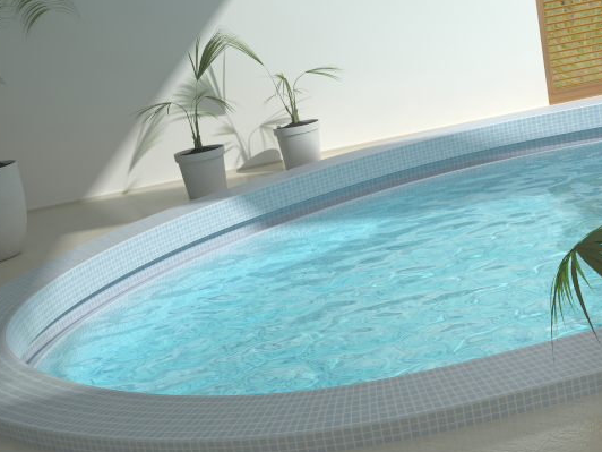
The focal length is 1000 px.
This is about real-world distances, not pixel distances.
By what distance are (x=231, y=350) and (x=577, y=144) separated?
4747 millimetres

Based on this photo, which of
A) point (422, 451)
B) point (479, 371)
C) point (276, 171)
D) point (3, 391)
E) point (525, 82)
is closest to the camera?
point (422, 451)

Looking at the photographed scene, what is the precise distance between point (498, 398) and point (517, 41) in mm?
6677

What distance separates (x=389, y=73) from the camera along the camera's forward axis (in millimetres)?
9225

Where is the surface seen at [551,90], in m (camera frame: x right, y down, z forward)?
(2.42, -1.32, 9.59)

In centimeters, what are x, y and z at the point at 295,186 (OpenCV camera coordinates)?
(-4, -31, 791)

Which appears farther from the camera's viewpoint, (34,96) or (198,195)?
(34,96)

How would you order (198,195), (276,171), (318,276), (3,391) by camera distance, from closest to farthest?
(3,391)
(318,276)
(198,195)
(276,171)

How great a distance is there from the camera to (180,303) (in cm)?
624

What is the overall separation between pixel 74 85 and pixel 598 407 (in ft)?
22.2

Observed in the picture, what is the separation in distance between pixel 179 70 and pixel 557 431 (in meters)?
6.60

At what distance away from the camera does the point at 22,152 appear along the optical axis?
29.6 feet

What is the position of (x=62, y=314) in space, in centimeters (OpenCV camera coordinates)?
(-144, 54, 621)

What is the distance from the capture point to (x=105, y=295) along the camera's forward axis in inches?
262

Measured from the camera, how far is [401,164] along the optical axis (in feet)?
27.6

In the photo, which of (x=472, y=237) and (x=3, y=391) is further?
(x=472, y=237)

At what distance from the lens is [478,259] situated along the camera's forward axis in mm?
5892

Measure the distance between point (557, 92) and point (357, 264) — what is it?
13.8 feet

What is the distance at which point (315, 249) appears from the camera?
6892 mm

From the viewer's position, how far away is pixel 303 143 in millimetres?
8643

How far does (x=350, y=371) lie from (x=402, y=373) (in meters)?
0.27

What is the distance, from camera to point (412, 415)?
3156 mm
